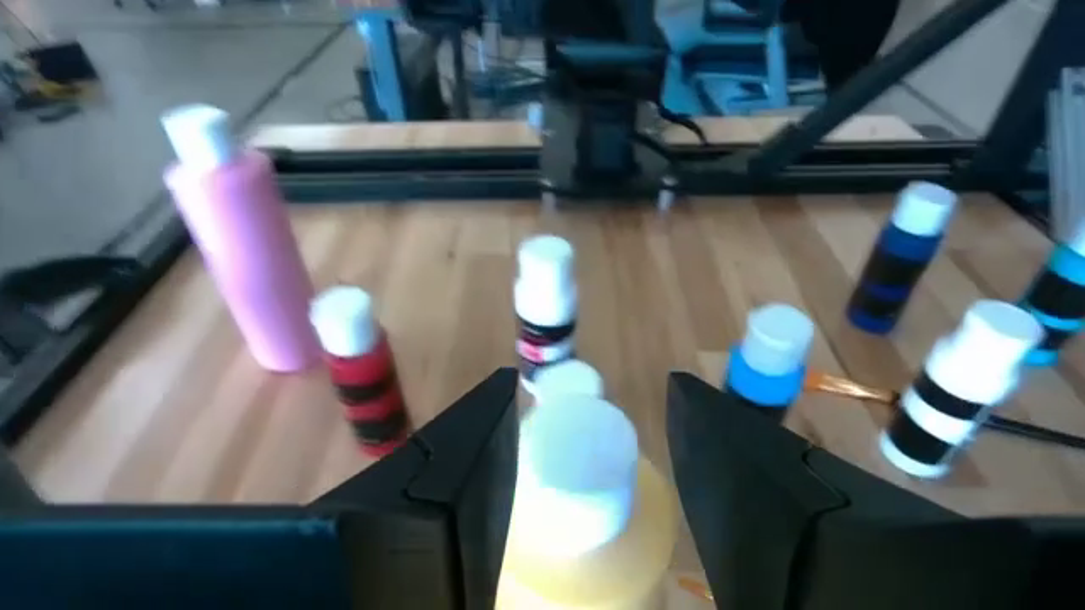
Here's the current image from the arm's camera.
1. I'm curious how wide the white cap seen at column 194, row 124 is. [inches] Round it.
~1 inch
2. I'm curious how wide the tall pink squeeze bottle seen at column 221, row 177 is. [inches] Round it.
~2 inches
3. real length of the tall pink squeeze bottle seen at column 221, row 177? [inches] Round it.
~7 inches
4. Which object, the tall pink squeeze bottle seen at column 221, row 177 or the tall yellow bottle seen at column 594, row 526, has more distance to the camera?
the tall pink squeeze bottle
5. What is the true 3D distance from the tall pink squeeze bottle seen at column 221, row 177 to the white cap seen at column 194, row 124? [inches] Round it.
~1 inch
